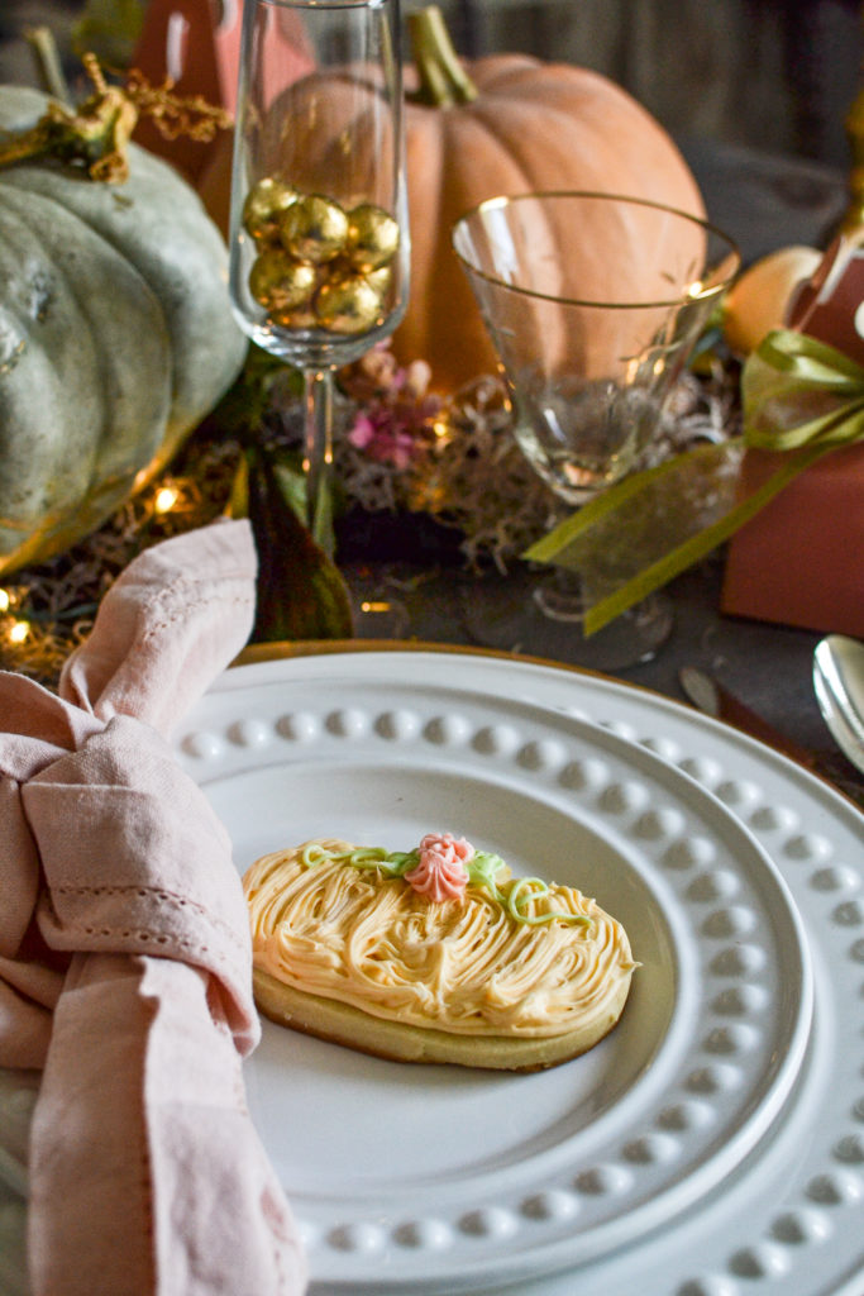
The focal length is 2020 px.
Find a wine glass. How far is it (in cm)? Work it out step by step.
Location: (586, 375)
Edge pixels: (571, 658), (597, 196)
Span in pixels = √((597 - 571)² + (658 - 196)²) = 463 px
Physical span ≈ 15.2 cm
Distance = focal length × physical span / span in pixels = 2020 × 15.2 / 463 = 66.3 cm
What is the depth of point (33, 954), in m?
0.474
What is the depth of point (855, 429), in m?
0.627
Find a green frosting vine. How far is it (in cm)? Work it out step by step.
Location: (473, 867)
Edge pixels: (308, 844), (590, 919)
Span in pixels = √((590 - 308)² + (919 - 844)²) = 292 px
Physical span ≈ 7.5 cm
Distance = focal length × physical span / span in pixels = 2020 × 7.5 / 292 = 51.9 cm
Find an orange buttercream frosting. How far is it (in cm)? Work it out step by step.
Location: (434, 940)
Edge pixels: (248, 903), (629, 976)
Span in pixels = √((629 - 248)² + (976 - 903)²) = 388 px
Physical span ≈ 9.6 cm
Distance = focal length × physical span / span in pixels = 2020 × 9.6 / 388 = 50.0 cm
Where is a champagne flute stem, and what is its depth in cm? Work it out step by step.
Location: (318, 452)
Edge pixels: (316, 370), (323, 547)
Span in pixels = √((323 - 316)² + (547 - 370)²) = 177 px
Physical span ≈ 5.7 cm
Distance = focal length × physical span / span in pixels = 2020 × 5.7 / 177 = 65.1 cm
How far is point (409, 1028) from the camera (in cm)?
48.3
